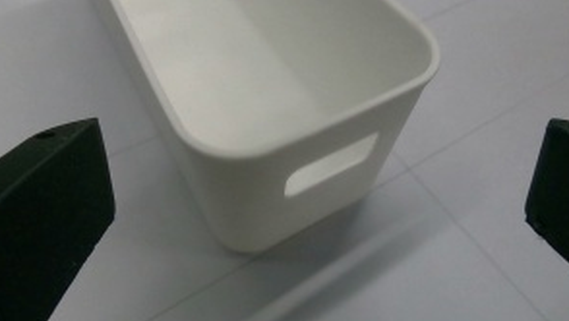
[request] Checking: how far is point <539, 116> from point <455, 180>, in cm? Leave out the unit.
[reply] 7.8
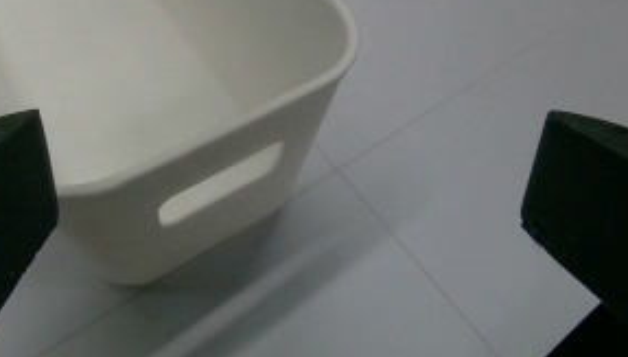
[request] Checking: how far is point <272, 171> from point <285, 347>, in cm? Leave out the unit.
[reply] 7.0
